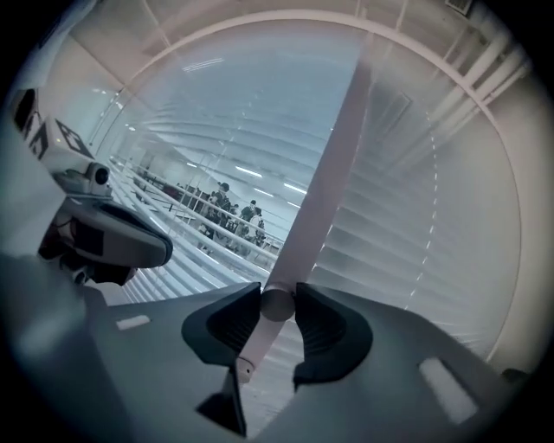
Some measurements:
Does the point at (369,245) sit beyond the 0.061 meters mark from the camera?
yep
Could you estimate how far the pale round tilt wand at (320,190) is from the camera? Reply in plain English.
Approximately 0.116 meters.
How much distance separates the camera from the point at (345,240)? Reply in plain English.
About 0.141 meters from the camera.
